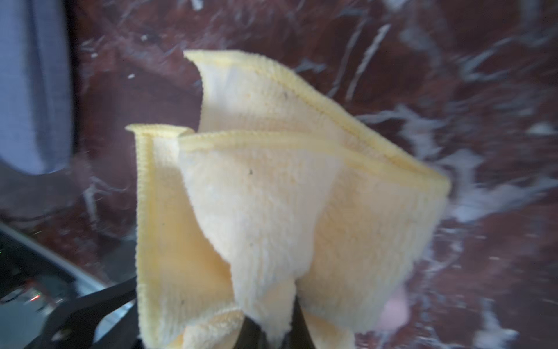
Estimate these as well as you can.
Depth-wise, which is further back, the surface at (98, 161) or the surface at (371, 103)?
The surface at (98, 161).
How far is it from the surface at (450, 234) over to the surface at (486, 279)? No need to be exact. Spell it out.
Three centimetres.
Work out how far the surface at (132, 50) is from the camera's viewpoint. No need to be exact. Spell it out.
Thirteen centimetres.
